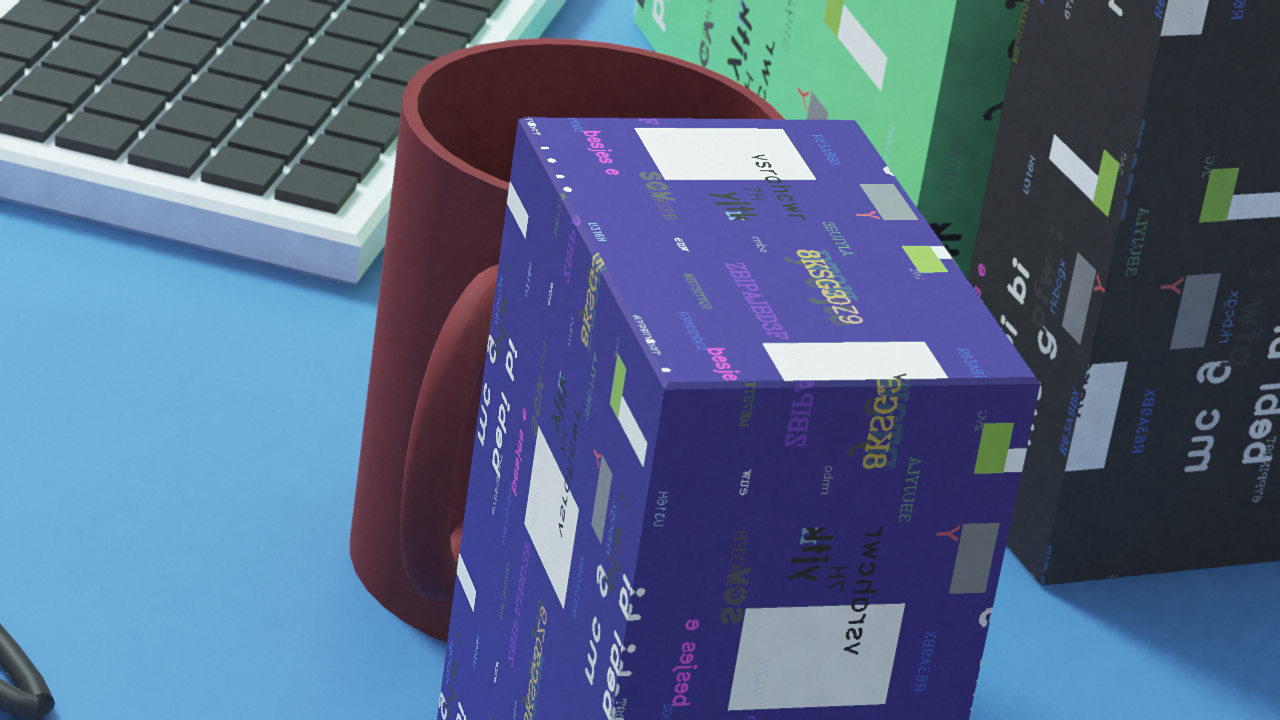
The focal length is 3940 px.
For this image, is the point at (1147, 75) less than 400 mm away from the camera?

No

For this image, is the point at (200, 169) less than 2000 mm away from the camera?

Yes

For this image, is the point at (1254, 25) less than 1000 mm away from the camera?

Yes

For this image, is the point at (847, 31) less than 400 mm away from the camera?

No

